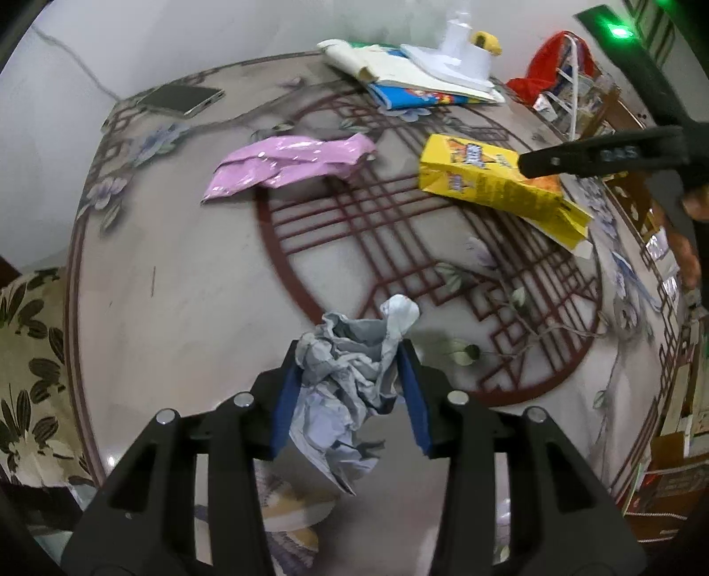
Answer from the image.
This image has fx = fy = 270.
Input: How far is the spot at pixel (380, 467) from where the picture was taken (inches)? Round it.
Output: About 6 inches.
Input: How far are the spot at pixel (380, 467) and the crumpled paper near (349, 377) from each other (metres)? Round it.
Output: About 0.09 metres.
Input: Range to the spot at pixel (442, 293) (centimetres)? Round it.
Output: About 20 centimetres.
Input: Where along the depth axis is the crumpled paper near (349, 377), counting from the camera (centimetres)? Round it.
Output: About 10 centimetres.
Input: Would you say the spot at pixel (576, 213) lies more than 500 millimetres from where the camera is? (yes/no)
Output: No.
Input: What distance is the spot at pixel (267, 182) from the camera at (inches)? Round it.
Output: About 8 inches.
